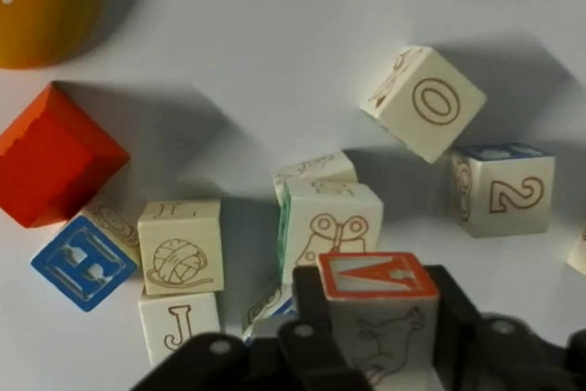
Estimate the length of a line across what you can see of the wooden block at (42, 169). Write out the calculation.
Physical span ≈ 4.6 cm
Endpoints: (4, 210), (91, 119)
Apparent span = √((91 − 4)² + (210 − 119)²) = 126 px
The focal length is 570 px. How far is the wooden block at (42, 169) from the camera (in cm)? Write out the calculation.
Distance from the camera = focal length × physical span / apparent span = 570 × 4.6 / 126 = 20.8 cm
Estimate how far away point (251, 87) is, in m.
0.228
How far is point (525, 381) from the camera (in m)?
0.100
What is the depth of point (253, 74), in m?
0.227
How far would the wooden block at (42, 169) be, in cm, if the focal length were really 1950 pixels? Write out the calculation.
Distance from the camera = focal length × physical span / apparent span = 1950 × 4.6 / 126 = 71.2 cm
